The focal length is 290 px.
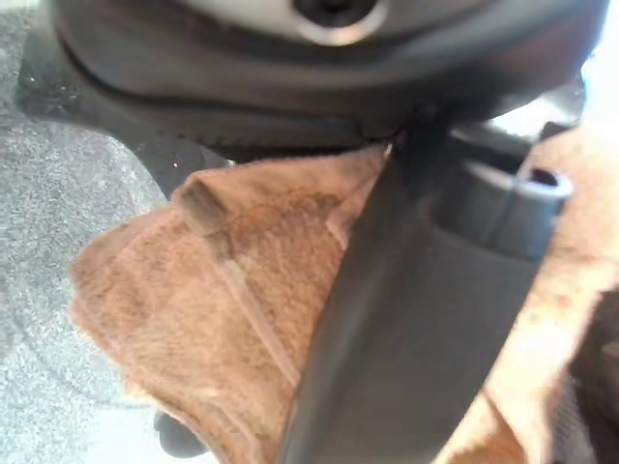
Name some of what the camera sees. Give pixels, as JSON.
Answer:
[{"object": "cloth", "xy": [233, 291]}]

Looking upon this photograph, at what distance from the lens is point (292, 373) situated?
90mm

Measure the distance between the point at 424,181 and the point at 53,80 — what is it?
0.255 meters

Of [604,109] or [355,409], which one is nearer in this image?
[355,409]

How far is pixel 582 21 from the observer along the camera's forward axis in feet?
0.138

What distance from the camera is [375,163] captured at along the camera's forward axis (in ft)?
0.225

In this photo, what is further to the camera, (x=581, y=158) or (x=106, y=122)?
(x=106, y=122)

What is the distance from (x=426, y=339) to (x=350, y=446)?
4.0 centimetres

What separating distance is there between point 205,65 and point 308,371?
0.073 metres

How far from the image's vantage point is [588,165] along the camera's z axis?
0.069 m

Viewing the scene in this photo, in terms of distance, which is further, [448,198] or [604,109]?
[604,109]

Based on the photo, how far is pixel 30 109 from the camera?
0.858ft

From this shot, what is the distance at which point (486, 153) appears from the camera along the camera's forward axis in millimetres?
52

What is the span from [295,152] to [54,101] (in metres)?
0.237

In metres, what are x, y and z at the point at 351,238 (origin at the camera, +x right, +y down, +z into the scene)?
(0.006, -0.001, 0.070)

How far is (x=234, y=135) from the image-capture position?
66 millimetres

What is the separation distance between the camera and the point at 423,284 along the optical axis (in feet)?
0.186

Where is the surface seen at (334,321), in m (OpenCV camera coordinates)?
(0.002, 0.019, 0.071)
